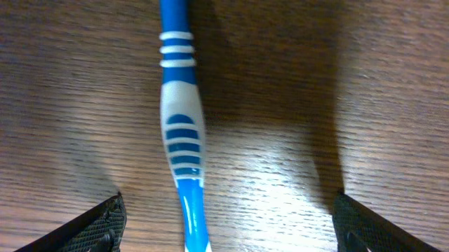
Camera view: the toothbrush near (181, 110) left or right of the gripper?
The answer is left.

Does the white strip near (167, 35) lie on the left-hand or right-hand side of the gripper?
left

